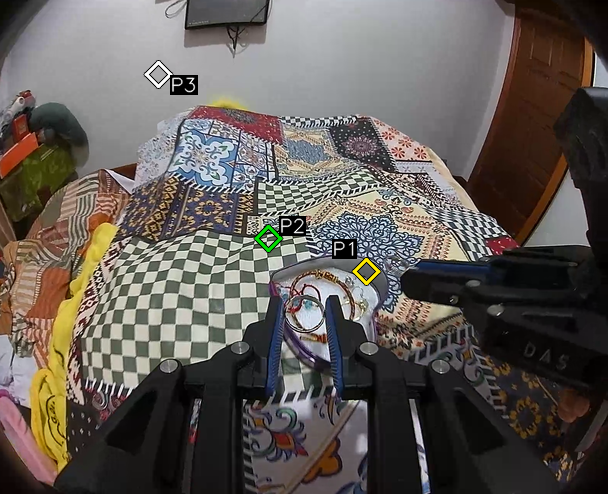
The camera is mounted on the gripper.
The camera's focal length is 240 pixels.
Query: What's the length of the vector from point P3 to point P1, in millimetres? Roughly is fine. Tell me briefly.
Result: Best guess: 1358mm.
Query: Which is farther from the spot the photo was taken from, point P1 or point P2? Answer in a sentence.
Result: Point P2 is further away.
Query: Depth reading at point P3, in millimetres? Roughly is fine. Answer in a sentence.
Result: The camera is 803mm from point P3.
